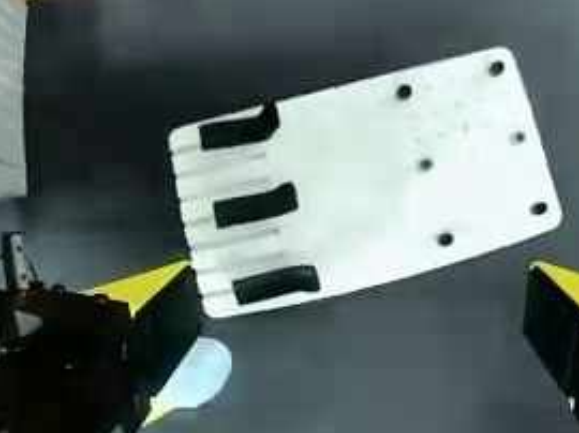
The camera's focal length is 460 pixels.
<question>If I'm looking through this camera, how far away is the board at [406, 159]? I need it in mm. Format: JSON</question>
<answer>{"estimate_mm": 341}</answer>
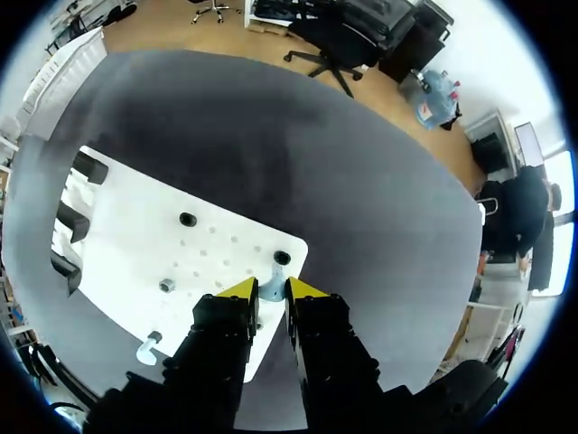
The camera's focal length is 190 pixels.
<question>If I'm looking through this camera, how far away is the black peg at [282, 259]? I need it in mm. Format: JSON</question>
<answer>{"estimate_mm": 145}</answer>
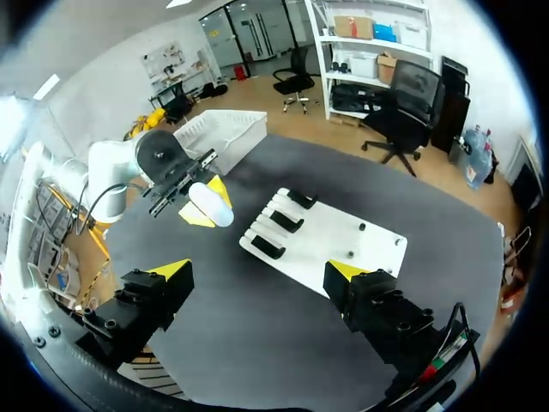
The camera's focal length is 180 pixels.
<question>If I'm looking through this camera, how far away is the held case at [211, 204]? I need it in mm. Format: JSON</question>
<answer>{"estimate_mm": 171}</answer>
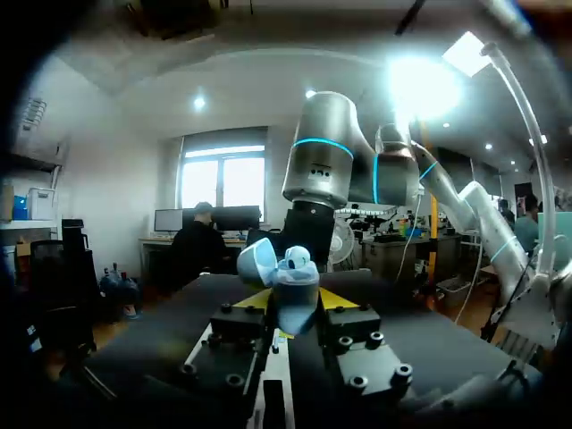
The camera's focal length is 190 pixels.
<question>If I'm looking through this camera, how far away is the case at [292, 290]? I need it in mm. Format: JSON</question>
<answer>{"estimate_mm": 93}</answer>
